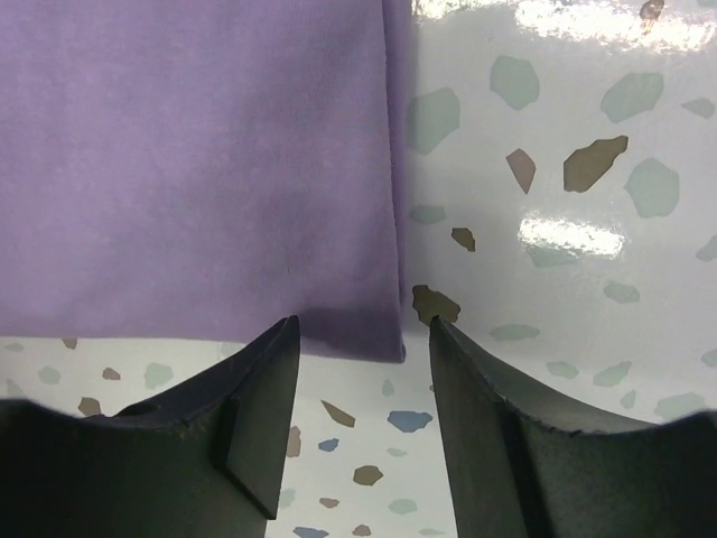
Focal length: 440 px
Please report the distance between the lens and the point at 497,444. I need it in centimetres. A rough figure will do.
I'd say 7 cm.

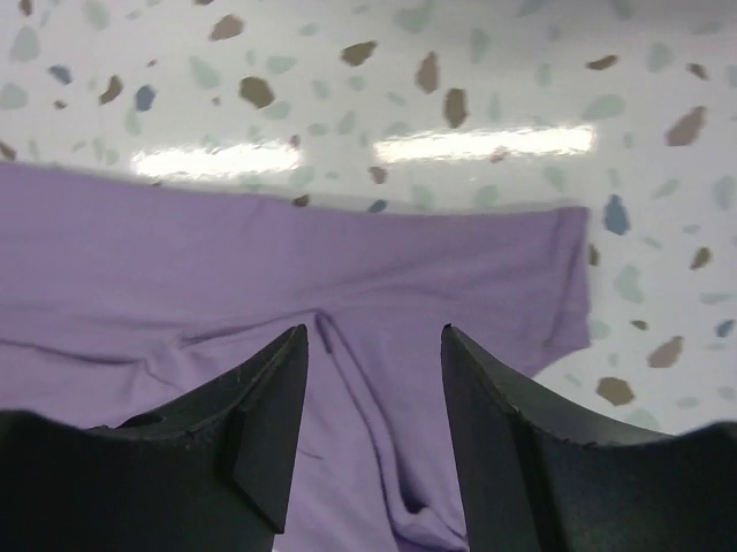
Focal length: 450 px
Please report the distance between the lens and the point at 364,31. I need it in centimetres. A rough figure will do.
I'd say 24 cm.

